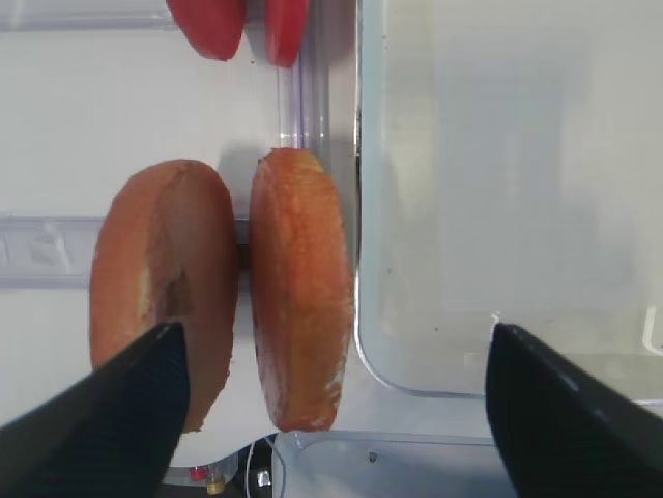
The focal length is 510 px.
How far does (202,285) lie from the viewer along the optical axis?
0.172m

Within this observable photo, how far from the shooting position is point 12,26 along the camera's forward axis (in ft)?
0.730

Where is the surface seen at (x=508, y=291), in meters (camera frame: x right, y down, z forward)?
(0.078, 0.029, 0.227)

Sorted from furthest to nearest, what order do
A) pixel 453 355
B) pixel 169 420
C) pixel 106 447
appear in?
pixel 453 355 > pixel 169 420 > pixel 106 447

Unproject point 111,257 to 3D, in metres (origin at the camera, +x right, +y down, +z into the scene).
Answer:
(-0.059, 0.009, 0.137)

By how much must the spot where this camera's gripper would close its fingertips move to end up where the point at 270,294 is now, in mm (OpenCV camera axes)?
(-20, -7, 37)

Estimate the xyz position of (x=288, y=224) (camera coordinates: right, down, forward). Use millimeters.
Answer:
(-12, 0, 137)

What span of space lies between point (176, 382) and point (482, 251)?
0.495 feet

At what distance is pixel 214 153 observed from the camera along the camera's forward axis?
225mm

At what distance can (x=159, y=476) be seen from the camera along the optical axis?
0.345 ft

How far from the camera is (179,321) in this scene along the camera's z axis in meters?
0.153

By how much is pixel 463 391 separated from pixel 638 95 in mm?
140

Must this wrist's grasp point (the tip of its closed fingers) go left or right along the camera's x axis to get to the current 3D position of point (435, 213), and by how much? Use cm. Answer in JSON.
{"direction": "right", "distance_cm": 4.4}

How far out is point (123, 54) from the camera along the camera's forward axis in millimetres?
220

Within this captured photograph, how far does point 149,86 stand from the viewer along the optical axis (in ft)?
0.728

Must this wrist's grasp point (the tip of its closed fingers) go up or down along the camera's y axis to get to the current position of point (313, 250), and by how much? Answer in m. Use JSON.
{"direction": "up", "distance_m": 0.021}

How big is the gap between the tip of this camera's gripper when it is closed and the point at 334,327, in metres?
0.012

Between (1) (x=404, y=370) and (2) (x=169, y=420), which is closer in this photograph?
(2) (x=169, y=420)

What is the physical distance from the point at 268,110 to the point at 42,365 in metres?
0.168

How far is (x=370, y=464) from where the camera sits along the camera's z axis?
1.640ft

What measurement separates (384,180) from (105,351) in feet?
0.430

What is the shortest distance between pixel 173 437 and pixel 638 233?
7.82 inches

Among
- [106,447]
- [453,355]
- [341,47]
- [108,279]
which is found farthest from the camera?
[453,355]

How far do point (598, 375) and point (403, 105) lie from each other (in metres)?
0.145

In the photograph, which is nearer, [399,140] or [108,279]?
[108,279]

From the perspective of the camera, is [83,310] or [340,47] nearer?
[340,47]

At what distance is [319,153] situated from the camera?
0.221 meters
